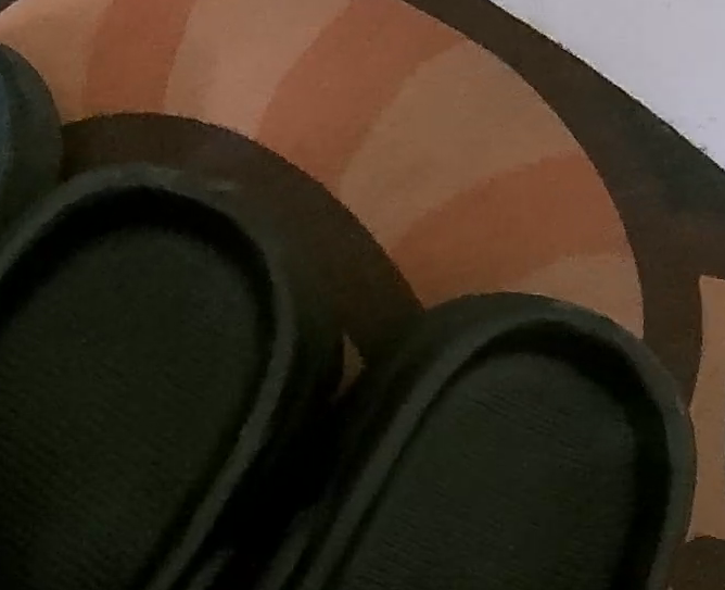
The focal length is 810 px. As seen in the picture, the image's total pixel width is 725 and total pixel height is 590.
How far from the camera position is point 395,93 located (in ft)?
0.922

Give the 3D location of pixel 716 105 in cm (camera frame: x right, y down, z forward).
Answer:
(14.5, -7.9, 30.0)

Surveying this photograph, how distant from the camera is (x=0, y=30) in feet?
0.893

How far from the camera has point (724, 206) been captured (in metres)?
0.286

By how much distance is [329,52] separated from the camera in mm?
283

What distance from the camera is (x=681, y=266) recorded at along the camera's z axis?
27.7 cm

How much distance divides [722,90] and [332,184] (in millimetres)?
169

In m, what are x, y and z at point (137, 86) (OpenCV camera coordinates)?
(-0.075, -0.074, 0.270)

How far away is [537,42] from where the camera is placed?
11.62 inches

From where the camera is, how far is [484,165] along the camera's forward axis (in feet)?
0.909

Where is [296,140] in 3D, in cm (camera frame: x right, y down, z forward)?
(-2.1, -5.2, 27.1)

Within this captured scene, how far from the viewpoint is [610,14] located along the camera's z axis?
0.305 meters

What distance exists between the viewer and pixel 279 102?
0.900 ft
